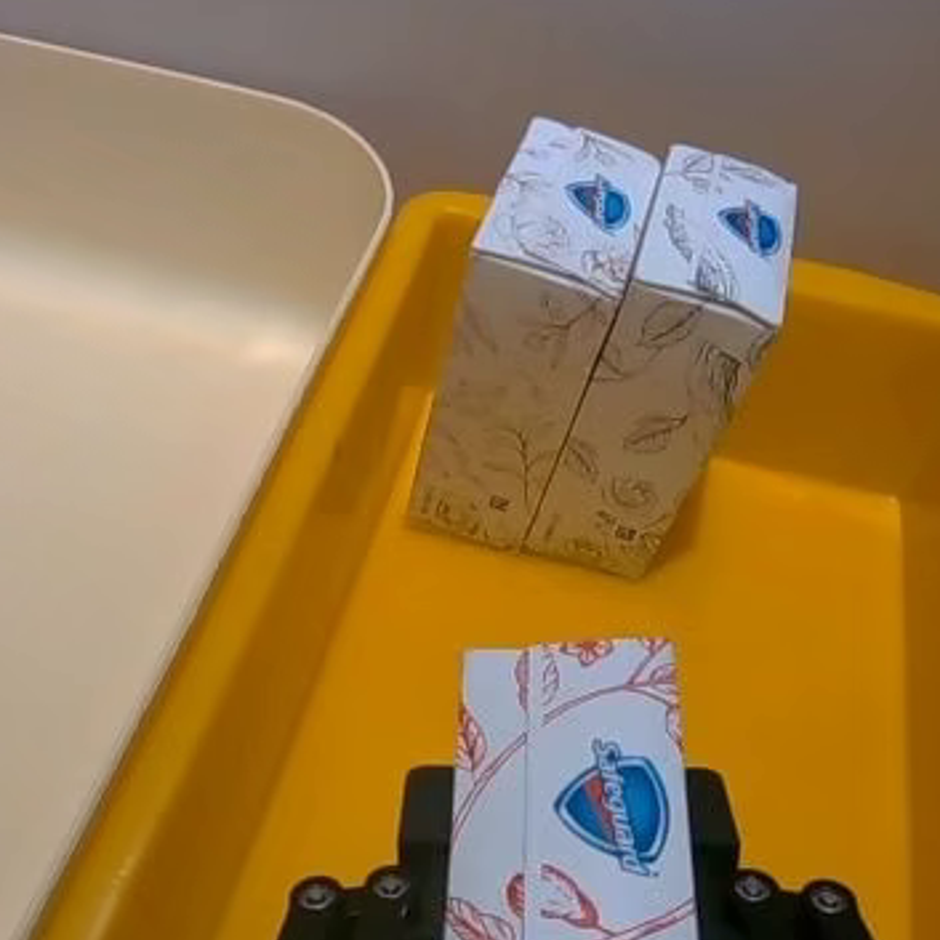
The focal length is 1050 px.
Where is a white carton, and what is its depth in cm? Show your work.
Pixel: (579, 760)
Edges: (452, 838), (689, 832)
Span in pixels = sqrt((689 - 452)^2 + (838 - 832)^2) = 237 px
Actual span: about 3.4 cm
Distance from the camera = focal length * actual span / span in pixels = 1050 * 3.4 / 237 = 15.1 cm
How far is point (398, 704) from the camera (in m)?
0.28
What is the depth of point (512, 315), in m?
0.24
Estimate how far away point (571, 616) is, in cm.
29.9
